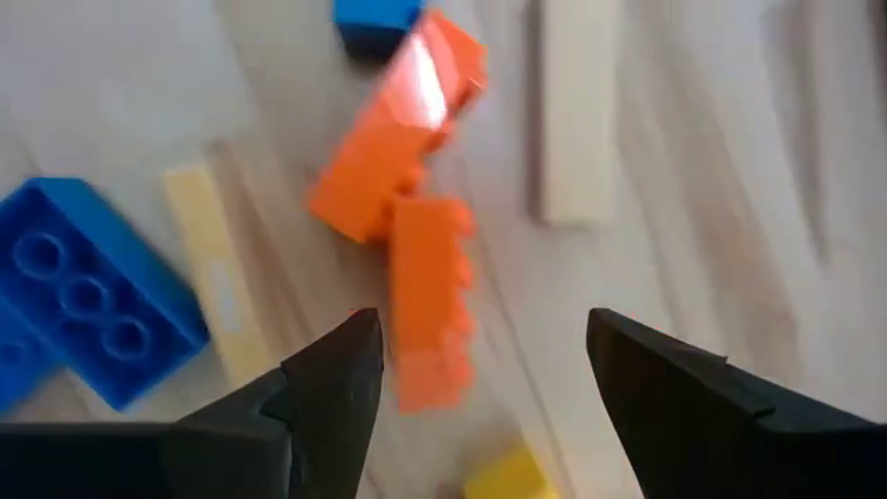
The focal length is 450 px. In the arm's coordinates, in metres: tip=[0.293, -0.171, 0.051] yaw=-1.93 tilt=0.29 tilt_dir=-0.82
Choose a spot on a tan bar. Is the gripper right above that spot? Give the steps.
Tan bar: at (575, 118)
Where the gripper would land: (458, 284)
Offset right in the picture ≈ 0.037 m
Offset up in the picture ≈ 0.058 m
Picture right, in the arm's axes = (cos(yaw), sin(yaw)) = (cos(-1.93), sin(-1.93)) = (-0.352, -0.936)
Picture up, in the arm's axes = (-sin(yaw), cos(yaw)) = (0.936, -0.352)
Move = offset right · picture right + offset up · picture up = 0.037 · (-0.352, -0.936) + 0.058 · (0.936, -0.352) = (0.041, -0.055) m
Goal = tip + move = (0.293, -0.171) + (0.041, -0.055) = (0.334, -0.226) m
Distance to move = √(0.041² + (-0.055)²) = 0.069 m
Lined up (within 0.02 m)? 0.069 ≥ 0.02, so no
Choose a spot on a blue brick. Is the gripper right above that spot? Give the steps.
Blue brick: at (89, 298)
Where the gripper would land: (458, 284)
Offset right in the picture ≈ -0.115 m
Offset up in the picture ≈ 0.002 m
Picture right, in the arm's axes = (cos(yaw), sin(yaw)) = (cos(-1.93), sin(-1.93)) = (-0.352, -0.936)
Picture up, in the arm's axes = (-sin(yaw), cos(yaw)) = (0.936, -0.352)
Move = offset right · picture right + offset up · picture up = -0.115 · (-0.352, -0.936) + 0.002 · (0.936, -0.352) = (0.042, 0.107) m
Goal = tip + move = (0.293, -0.171) + (0.042, 0.107) = (0.335, -0.064) m
Distance to move = √(0.042² + 0.107²) = 0.115 m
Lined up (within 0.02 m)? 0.115 ≥ 0.02, so no
